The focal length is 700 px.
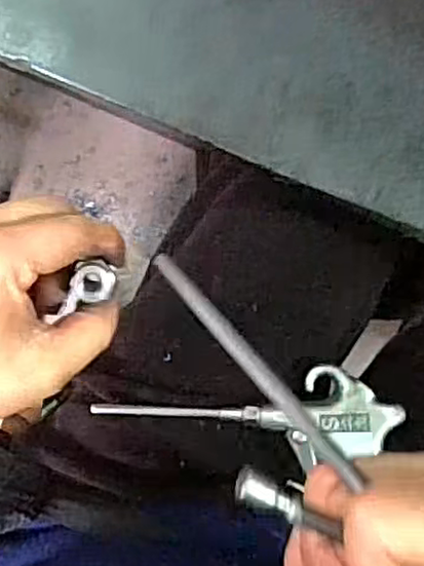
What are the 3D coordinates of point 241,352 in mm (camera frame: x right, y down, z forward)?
(10, 25, 255)

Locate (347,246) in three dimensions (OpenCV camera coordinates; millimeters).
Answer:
(79, -22, 422)

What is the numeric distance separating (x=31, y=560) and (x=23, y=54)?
27.5 centimetres

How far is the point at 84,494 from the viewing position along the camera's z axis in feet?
1.317

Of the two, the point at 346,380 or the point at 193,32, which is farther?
the point at 346,380

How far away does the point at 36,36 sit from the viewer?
32.1 cm

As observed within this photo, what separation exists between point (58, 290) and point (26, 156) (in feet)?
2.141

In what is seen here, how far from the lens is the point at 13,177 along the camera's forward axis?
0.897 metres

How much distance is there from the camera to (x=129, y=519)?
394 mm

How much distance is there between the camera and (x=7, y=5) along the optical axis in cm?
32.0

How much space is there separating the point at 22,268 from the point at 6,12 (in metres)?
0.146

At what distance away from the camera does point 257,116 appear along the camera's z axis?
32.5 cm

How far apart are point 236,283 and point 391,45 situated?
6.27 inches

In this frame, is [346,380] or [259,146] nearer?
[259,146]

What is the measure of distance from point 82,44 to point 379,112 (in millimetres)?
140

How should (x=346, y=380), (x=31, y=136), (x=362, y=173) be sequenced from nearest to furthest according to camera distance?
(x=362, y=173)
(x=346, y=380)
(x=31, y=136)

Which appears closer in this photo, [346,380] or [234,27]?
[234,27]

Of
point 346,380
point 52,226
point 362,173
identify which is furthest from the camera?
point 346,380

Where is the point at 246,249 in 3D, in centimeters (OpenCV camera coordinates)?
(2.0, -2.0, 42.5)

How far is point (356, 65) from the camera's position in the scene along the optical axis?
1.073 ft

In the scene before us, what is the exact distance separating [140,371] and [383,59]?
0.685 ft

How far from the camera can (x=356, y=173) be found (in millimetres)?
324

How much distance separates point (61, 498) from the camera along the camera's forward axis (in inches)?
15.78
